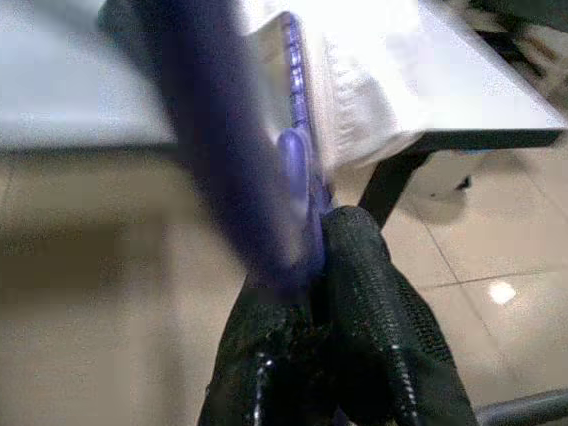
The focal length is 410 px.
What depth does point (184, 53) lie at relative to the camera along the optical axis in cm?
5.1

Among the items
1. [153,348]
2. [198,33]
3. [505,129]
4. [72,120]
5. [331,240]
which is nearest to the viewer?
[198,33]

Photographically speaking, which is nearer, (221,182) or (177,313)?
(221,182)

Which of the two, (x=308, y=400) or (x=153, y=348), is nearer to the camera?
(x=308, y=400)

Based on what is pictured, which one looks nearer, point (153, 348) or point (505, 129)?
point (505, 129)

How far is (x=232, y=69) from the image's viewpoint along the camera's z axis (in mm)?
57

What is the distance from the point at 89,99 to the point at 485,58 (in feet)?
0.918

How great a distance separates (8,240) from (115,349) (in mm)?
352

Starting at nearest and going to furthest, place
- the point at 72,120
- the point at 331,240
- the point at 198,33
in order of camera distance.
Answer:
the point at 198,33, the point at 331,240, the point at 72,120

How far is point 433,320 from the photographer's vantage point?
0.212ft

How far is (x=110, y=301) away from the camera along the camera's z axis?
2.754ft

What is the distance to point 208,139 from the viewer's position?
5.8 cm

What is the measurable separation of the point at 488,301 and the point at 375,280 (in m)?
1.104

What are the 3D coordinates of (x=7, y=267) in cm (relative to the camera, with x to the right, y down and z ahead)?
(-57.9, 11.4, 85.0)

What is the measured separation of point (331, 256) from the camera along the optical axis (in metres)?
0.073

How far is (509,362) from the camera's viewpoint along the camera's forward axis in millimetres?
912

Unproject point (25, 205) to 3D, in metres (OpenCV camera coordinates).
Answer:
(-0.601, -0.018, 0.941)

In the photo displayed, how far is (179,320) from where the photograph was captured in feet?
2.750

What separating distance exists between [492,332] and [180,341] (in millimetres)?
725

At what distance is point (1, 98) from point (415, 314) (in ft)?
0.583

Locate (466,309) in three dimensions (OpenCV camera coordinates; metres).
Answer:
(0.453, 0.239, 0.991)

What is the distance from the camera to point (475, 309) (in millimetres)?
996
